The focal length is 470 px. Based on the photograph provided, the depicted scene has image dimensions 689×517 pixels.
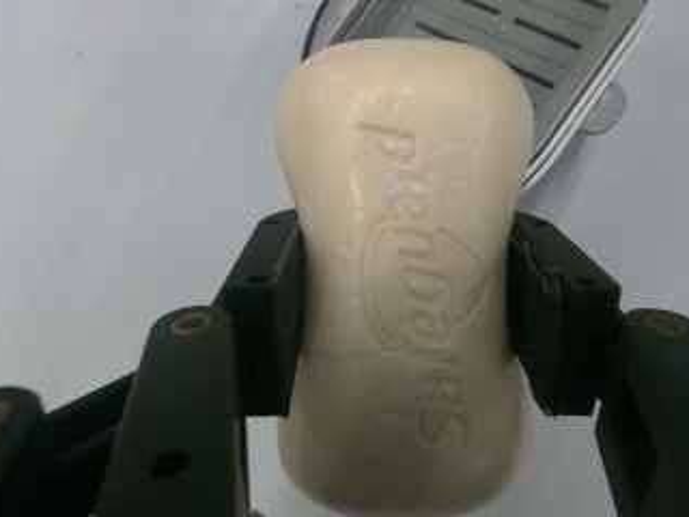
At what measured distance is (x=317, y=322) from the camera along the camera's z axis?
91 millimetres

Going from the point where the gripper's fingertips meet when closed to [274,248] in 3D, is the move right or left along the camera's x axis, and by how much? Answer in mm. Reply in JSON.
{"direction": "left", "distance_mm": 24}

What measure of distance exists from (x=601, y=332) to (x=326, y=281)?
0.049 m

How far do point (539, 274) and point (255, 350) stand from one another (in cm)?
5.2

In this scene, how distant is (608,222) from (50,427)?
19.6cm

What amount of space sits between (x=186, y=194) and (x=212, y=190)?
0.040 feet

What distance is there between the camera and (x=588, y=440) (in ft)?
0.598

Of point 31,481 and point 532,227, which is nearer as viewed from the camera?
point 31,481

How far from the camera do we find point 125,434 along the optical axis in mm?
54

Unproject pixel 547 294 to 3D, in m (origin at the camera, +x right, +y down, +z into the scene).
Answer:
(0.035, 0.006, 0.078)

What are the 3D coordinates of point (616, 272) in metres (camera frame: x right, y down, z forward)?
(0.112, 0.006, 0.185)

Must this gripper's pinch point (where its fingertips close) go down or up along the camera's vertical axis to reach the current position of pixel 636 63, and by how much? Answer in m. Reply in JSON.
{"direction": "up", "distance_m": 0.078}

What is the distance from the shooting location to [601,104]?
0.622 feet

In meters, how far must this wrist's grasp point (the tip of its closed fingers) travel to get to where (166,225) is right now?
0.139

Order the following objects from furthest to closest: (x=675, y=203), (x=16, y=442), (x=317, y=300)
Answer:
(x=675, y=203)
(x=317, y=300)
(x=16, y=442)

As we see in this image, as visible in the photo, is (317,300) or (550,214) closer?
(317,300)

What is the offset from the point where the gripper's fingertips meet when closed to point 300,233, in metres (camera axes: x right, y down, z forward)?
(-0.020, -0.001, -0.010)

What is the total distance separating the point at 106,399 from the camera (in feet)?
0.234

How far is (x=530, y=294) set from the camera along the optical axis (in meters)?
0.084

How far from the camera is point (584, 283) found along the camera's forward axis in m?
0.075

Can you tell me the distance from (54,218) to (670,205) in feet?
0.882

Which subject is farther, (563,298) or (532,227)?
(532,227)

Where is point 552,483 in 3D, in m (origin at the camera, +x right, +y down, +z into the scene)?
(0.084, 0.091, 0.183)

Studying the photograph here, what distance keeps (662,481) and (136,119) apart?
233 millimetres

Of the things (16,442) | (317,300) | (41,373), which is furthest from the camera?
(41,373)

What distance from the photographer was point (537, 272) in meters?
0.083

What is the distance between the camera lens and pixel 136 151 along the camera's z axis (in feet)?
0.720
